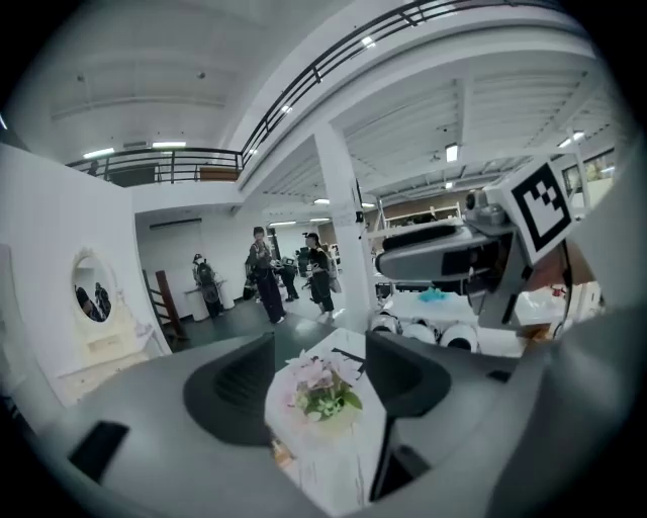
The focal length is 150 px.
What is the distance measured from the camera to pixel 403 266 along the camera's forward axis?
4.54 inches

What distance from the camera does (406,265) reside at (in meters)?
0.11

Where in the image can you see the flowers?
(324, 389)
